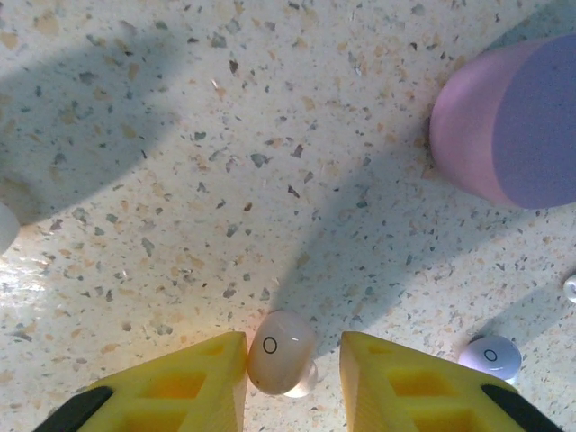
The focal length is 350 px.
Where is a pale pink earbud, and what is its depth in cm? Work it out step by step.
Pixel: (281, 352)
Endpoints: (282, 310), (282, 394)
Size in the image = 394 - 310 = 84 px
Physical size: about 2.1 cm
Distance = focal length * physical size / size in the image = 350 * 2.1 / 84 = 8.8 cm
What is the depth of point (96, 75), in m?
0.068
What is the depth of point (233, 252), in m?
0.088
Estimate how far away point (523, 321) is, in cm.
13.8
